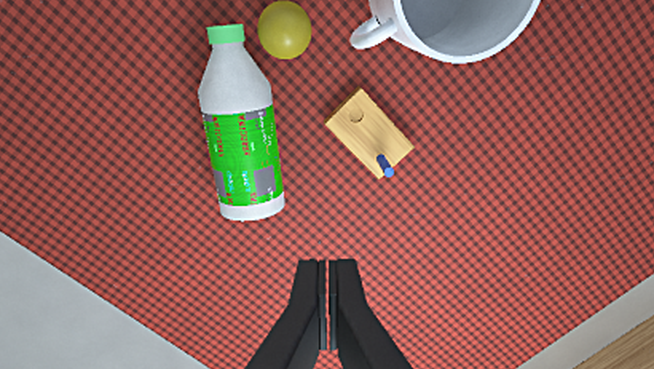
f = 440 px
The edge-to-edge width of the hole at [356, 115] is 14 millimetres.
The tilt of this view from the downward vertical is 21°.
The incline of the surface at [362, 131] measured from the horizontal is 0°.
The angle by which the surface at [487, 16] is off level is 88°.
